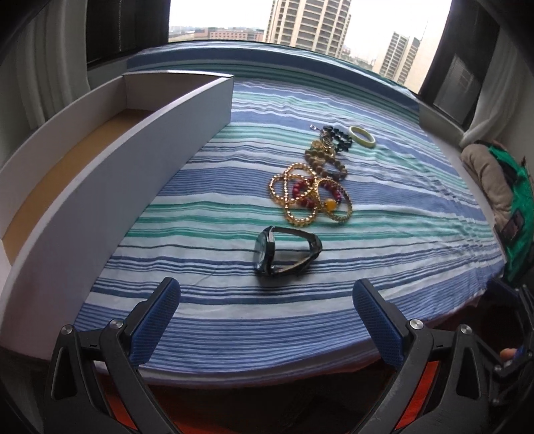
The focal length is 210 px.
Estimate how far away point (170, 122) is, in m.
0.209
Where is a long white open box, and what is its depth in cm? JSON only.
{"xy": [100, 180], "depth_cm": 14.1}
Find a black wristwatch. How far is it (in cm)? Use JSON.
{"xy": [287, 255], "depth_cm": 22.6}
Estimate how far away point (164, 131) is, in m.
0.206
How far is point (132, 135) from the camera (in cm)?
16.0
